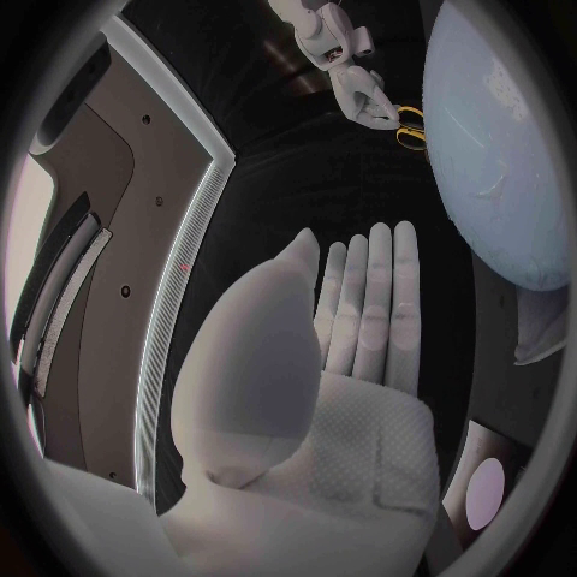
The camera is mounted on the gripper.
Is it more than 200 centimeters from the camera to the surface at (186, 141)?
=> no
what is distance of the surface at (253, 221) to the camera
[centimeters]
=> Around 101.6 centimeters.
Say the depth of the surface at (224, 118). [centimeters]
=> About 101.1 centimeters from the camera.
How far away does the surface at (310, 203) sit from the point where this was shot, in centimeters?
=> Maybe 83.8 centimeters.
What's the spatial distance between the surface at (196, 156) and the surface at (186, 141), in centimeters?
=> Close to 13.7 centimeters.
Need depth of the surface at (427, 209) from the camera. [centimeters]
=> The camera is 54.7 centimeters from the surface at (427, 209).
